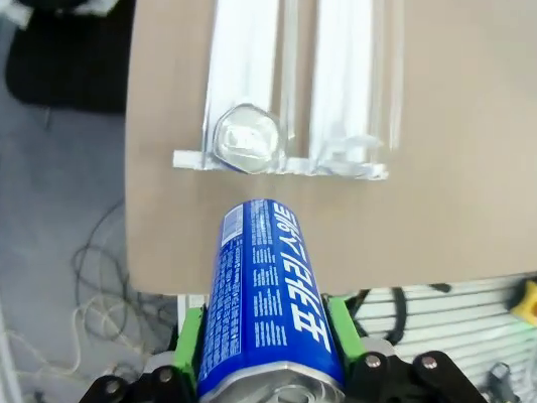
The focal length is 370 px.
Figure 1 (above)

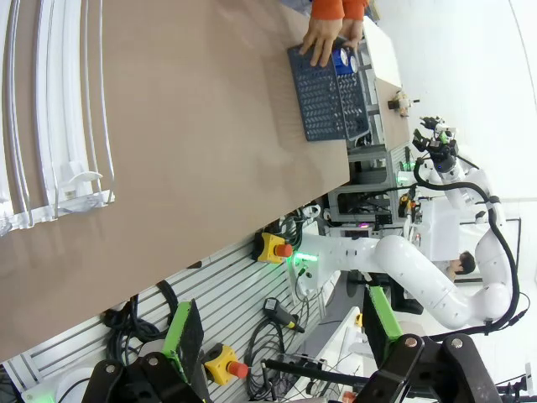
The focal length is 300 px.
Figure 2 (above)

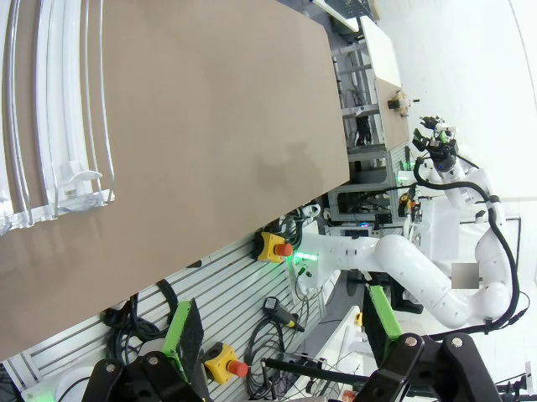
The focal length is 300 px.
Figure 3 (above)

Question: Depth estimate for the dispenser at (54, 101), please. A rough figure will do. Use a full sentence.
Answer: By my estimate, the dispenser at (54, 101) is 306mm from the camera.

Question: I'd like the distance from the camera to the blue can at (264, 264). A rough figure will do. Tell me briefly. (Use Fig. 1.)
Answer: The depth at the blue can at (264, 264) is 147mm.

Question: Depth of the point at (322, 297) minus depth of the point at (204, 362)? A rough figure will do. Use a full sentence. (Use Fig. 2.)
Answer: Along the optical axis, the point at (322, 297) is offset behind the point at (204, 362) by 507mm.

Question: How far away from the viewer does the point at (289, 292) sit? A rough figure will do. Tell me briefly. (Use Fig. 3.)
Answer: Measured from the camera, the point at (289, 292) is 998mm away.

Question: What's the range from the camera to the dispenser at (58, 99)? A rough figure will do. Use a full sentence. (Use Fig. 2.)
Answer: The camera sees the dispenser at (58, 99) at a depth of 311mm.

